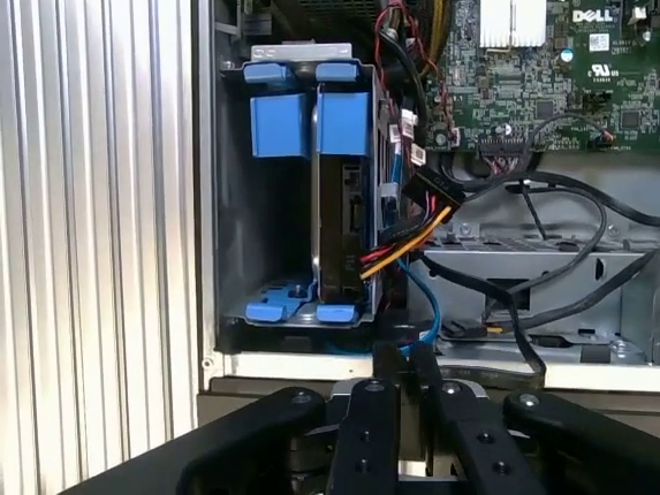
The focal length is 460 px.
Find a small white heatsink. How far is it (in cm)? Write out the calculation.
Pixel: (511, 14)
Opposite edges: (479, 13), (546, 13)
Size in the image = 546 - 479 = 67 px
True size ≈ 4.5 cm
Distance = focal length × true size / size in the image = 460 × 4.5 / 67 = 30.9 cm
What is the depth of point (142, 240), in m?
0.377
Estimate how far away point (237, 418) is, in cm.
9.9
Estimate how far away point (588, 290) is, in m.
0.247
